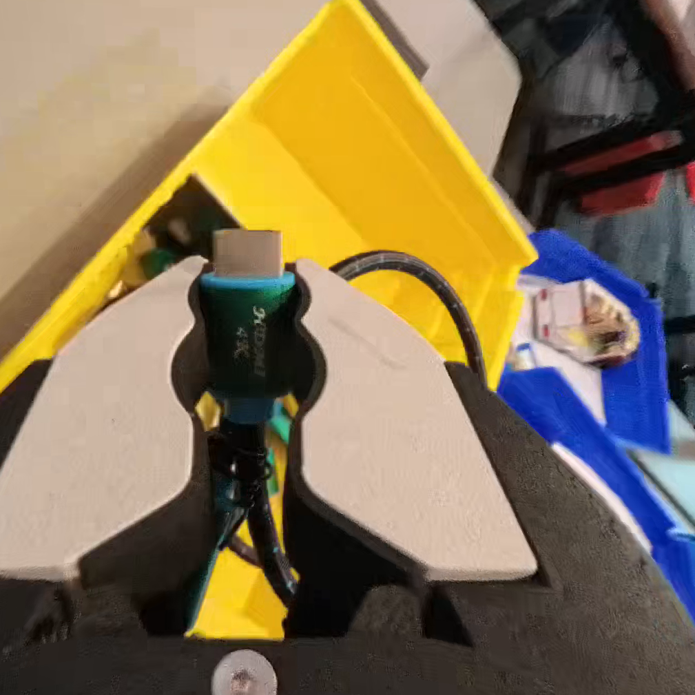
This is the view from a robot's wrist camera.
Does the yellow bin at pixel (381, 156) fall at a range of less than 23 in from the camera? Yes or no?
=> Yes
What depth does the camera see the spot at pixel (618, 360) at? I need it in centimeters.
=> Looks like 81.4 cm.
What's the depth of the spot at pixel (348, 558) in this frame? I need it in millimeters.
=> The spot at pixel (348, 558) sits about 72 mm away.
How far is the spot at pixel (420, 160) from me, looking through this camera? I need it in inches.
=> About 14.1 in.
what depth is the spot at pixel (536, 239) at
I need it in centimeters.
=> That's 68.7 cm.
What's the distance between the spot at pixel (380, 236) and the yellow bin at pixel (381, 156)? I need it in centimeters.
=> Straight line: 6.9 cm.
